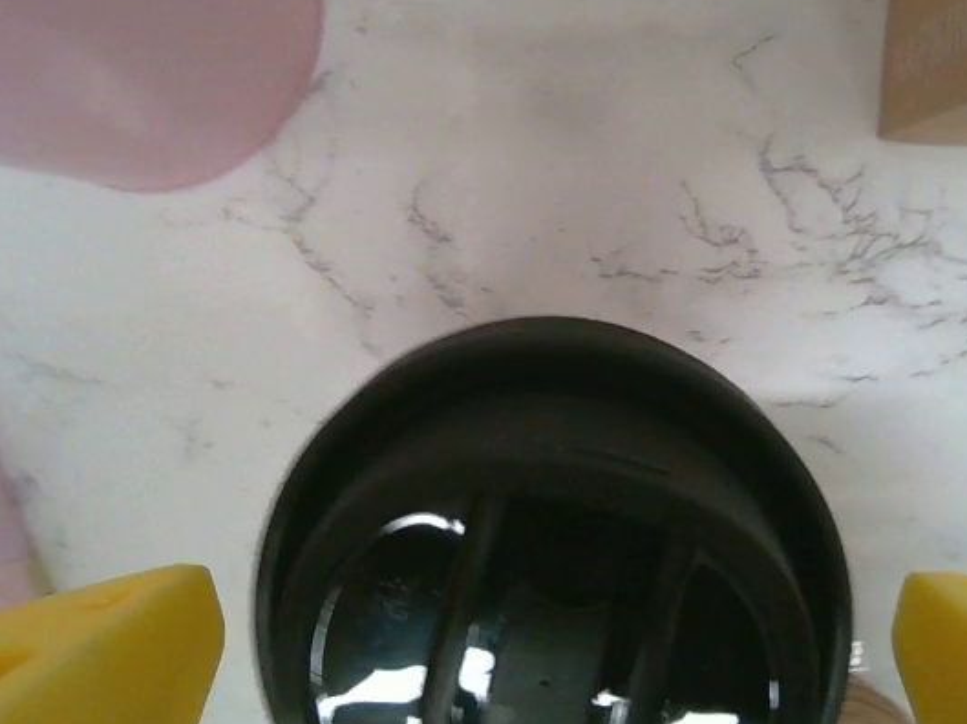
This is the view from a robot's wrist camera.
forward reach from the gripper tips to the brown tray at 942,11 (cm) = 11.9
the black lid at 554,523 distance (gripper tips) (cm) = 1.3
sideways and up-down end effector shift to the brown tray at 942,11 (cm; positive means left and up) = -9.1, 6.6
